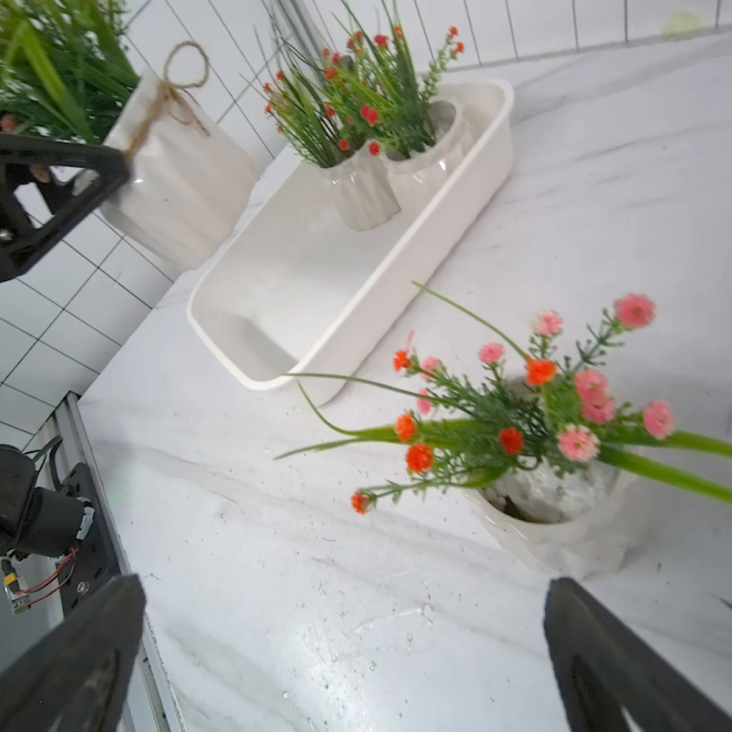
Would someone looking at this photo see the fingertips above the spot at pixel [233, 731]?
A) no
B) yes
B
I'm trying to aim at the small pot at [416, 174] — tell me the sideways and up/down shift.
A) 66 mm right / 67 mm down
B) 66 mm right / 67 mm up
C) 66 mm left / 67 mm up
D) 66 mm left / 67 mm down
B
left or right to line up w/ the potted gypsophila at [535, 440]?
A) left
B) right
B
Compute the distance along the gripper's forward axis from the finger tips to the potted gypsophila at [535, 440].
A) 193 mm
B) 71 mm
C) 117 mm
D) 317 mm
B
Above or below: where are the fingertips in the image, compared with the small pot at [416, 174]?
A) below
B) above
A
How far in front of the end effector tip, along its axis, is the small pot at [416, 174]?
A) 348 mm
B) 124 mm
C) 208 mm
A
